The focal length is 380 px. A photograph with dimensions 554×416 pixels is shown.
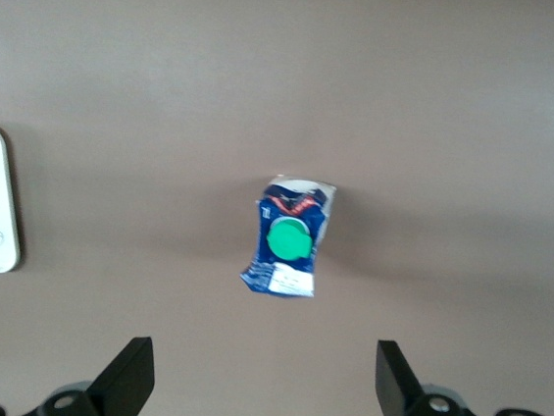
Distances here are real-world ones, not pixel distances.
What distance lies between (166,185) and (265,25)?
9.53 inches

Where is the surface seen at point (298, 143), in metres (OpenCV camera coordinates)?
(0.028, -0.081, 0.479)

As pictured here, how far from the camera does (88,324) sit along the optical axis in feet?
1.930

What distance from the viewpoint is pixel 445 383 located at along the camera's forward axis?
0.512 meters

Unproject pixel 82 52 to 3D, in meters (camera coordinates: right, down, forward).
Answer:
(-0.252, -0.202, 0.502)

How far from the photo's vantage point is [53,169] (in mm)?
543

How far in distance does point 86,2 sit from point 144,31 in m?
0.083

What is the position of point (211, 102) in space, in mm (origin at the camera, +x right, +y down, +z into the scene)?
(-83, -134, 487)

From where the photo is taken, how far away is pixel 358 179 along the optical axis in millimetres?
476

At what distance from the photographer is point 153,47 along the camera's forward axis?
485 millimetres

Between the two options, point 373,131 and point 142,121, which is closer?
point 373,131

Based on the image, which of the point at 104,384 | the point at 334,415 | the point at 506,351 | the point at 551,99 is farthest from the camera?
the point at 334,415

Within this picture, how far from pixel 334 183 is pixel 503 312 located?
0.278 metres

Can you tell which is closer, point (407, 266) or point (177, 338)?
point (407, 266)

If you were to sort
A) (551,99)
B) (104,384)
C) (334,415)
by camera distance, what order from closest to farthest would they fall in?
(104,384) < (551,99) < (334,415)

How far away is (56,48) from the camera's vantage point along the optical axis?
19.93 inches

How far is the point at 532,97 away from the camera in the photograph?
1.388 feet

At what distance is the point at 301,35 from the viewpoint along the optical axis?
45.2 cm

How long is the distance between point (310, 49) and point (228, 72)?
0.341ft

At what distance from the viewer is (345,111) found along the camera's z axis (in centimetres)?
46.2

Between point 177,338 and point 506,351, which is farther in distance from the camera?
point 177,338

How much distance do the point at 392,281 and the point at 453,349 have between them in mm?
129

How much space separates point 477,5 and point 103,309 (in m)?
0.638
